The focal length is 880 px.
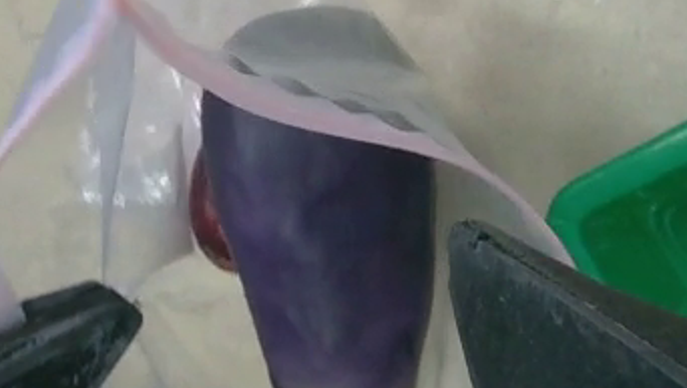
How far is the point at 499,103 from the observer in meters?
0.366

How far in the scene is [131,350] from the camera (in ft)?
1.634

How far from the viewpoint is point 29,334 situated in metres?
0.181

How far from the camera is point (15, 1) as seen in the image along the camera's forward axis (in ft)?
1.745

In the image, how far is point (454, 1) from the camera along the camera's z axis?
373mm

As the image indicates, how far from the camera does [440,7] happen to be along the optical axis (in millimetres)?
376

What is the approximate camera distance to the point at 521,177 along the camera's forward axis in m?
0.365

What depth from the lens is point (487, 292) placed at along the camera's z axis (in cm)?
14.4

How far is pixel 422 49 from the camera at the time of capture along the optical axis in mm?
383
